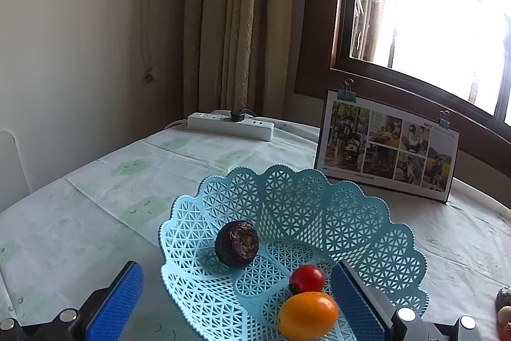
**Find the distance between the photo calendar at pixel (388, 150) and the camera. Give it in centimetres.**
36 centimeters

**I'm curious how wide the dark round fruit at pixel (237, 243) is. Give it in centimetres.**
4 centimeters

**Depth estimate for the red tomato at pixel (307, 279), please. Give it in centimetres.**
18 centimeters

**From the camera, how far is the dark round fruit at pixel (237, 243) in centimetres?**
20 centimeters

